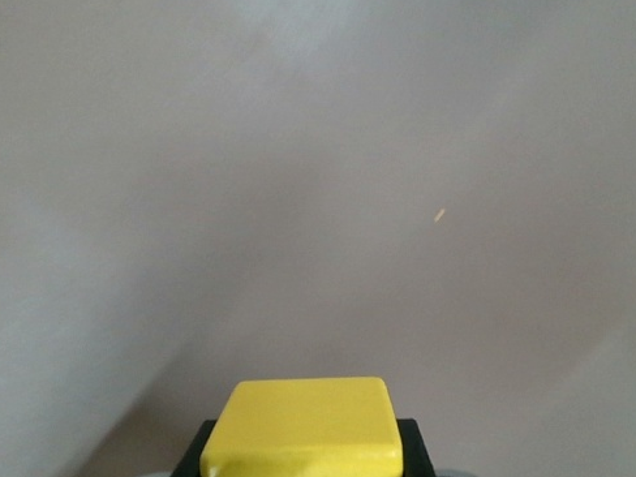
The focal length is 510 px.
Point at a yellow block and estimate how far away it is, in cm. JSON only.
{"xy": [304, 465], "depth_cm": 11.7}
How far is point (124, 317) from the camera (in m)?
0.417
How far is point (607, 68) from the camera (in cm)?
41.9
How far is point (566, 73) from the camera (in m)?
0.414
